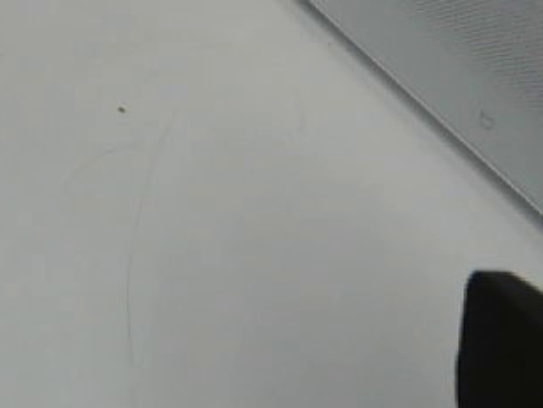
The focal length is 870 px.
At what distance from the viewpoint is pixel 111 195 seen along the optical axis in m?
0.46

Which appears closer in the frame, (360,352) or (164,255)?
(360,352)

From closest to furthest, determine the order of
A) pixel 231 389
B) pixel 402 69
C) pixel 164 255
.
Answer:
pixel 231 389, pixel 164 255, pixel 402 69

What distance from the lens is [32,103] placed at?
0.50 metres

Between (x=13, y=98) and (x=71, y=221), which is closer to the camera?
(x=71, y=221)

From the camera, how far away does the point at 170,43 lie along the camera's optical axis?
0.53m

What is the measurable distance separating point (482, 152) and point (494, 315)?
13.81 inches

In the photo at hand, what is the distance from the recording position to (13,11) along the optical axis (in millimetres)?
547

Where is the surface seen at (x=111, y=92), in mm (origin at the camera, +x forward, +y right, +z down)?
(502, -94, -65)

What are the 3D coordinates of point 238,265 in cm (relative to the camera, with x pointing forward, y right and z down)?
(43.1, -1.6, 3.0)

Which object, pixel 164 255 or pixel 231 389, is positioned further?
pixel 164 255

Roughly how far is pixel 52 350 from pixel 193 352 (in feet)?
0.22

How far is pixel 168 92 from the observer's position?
0.50 meters

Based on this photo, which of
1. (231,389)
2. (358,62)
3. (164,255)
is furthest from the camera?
(358,62)

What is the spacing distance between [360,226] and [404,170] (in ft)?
0.14

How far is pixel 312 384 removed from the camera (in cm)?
39.4

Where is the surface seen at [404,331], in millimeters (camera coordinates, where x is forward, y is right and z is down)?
(410, 60, 57)

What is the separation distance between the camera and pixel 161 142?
480mm

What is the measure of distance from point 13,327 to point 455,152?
0.800ft

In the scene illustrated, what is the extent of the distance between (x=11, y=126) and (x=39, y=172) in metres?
0.04

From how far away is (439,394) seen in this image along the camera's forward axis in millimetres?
392

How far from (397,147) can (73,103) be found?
0.19 metres

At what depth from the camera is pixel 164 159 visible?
472 mm
